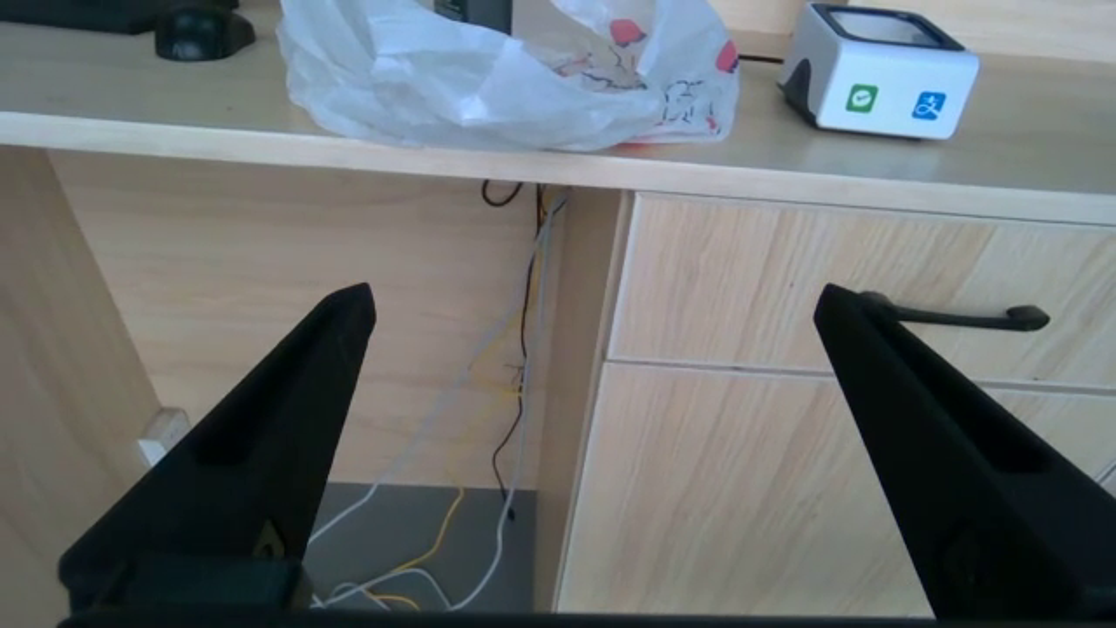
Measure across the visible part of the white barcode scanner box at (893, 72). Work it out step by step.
Physical size: about 12.6 cm
Opposite edges: (785, 62), (974, 80)
Size in the image = sqrt((974 - 785)^2 + (80 - 62)^2) = 190 px
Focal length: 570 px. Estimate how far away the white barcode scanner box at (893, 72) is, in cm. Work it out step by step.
Distance = focal length * physical size / size in the image = 570 * 12.6 / 190 = 37.8 cm
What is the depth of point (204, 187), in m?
0.824
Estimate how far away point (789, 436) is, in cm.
49.6
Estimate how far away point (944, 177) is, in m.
0.350
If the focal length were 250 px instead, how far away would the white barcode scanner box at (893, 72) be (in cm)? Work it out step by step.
Distance = focal length * physical size / size in the image = 250 * 12.6 / 190 = 16.6 cm
